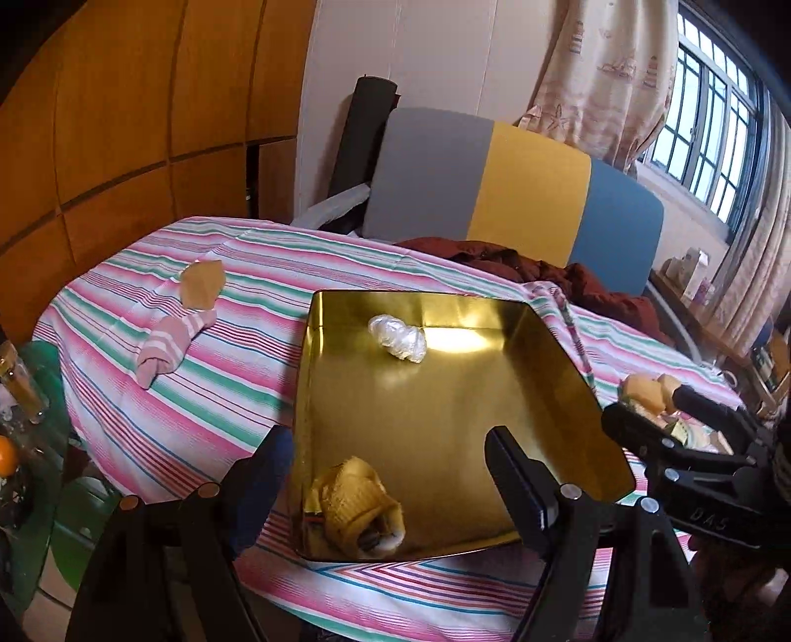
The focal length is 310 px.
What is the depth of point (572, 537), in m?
0.053
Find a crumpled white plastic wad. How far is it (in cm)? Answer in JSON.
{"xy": [395, 339], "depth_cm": 30.9}
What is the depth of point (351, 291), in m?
0.333
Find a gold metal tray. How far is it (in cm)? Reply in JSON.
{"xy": [420, 435], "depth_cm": 25.8}
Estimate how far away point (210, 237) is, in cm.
51.4
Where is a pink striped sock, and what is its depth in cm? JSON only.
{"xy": [167, 345], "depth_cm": 25.1}
